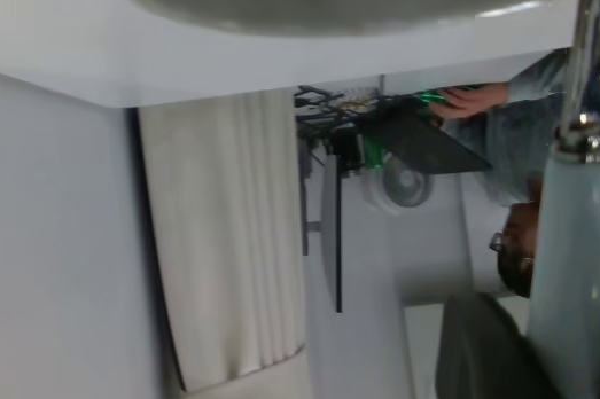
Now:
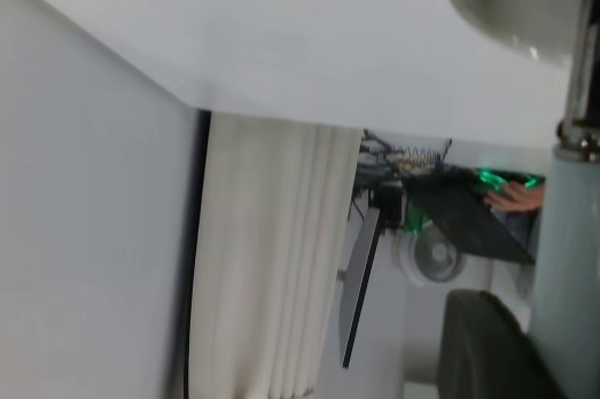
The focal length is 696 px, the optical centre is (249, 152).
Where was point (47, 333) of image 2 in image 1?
[19, 366]
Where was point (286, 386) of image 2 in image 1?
[276, 350]
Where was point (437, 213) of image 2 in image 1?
[393, 144]
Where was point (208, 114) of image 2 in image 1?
[134, 110]
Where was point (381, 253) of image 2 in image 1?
[351, 195]
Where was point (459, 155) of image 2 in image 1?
[396, 86]
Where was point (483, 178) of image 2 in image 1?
[425, 99]
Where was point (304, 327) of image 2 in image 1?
[279, 290]
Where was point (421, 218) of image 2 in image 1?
[380, 152]
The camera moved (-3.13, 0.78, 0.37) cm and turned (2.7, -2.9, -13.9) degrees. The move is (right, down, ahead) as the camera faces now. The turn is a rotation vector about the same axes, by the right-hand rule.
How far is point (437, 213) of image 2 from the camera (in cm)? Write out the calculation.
Same point in image 1: (393, 144)
Lens distortion: small
With the camera's turn undone = (393, 144) rotated by (-2.7, 2.9, 13.9) degrees = (424, 216)
Parallax in x = 424 - 437 = -13 px
Pixels from centre = 424 - 249 = 175 px
Depth = (focal length · move right - pixels from centre · move ahead) / parallax = (696 · (-3.13) - 175 · 0.37) / (-13) = (-2178.48 - 64.75) / (-13) = -2243.23 / (-13) = 172.6 cm
